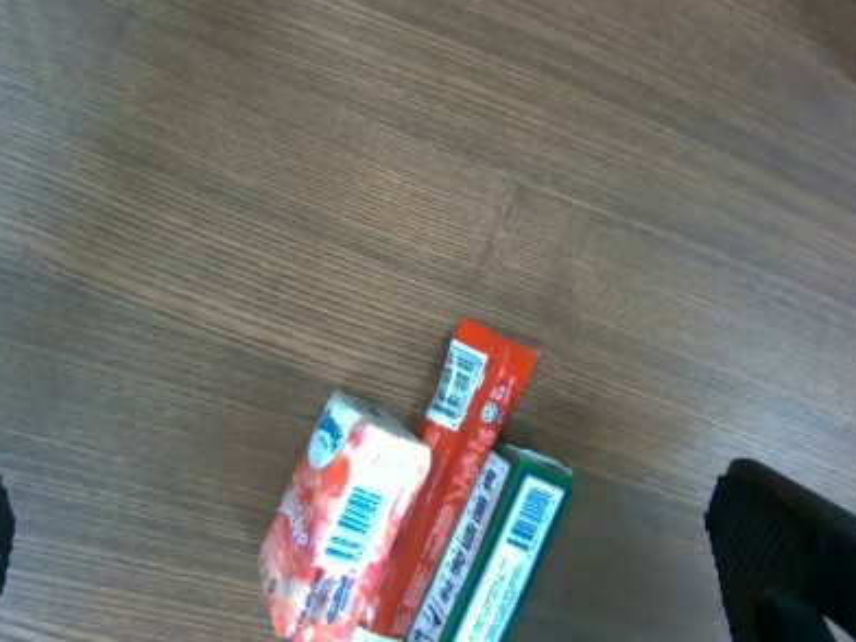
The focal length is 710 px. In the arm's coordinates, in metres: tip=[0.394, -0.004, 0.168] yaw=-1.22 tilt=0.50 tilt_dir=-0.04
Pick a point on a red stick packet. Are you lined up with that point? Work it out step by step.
Red stick packet: pixel (490, 365)
Where the gripper would land: (264, 341)
Error right in the image ≈ 0.088 m
Error up in the image ≈ -0.010 m
Image right, in the arm's axes = (cos(yaw), sin(yaw)) = (cos(-1.22), sin(-1.22)) = (0.344, -0.939)
Image up, in the arm's axes = (-sin(yaw), cos(yaw)) = (0.939, 0.344)
Move = error right × image right + error up × image up = 0.088 × (0.344, -0.939) + (-0.010) × (0.939, 0.344) = (0.021, -0.086) m
Goal = tip + move = (0.394, -0.004) + (0.021, -0.086) = (0.415, -0.090) m
Distance to move = √(0.021² + (-0.086)²) = 0.089 m
Lined up (within 0.02 m)? 0.089 ≥ 0.02, so no
